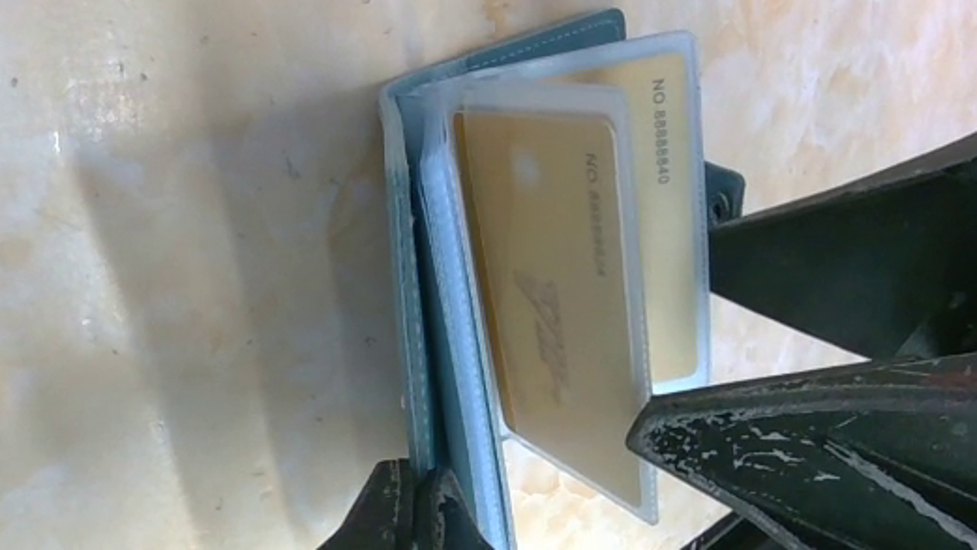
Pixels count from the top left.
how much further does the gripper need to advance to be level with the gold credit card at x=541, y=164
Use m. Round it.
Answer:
0.05
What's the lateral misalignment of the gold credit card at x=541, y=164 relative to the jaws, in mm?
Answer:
right 24
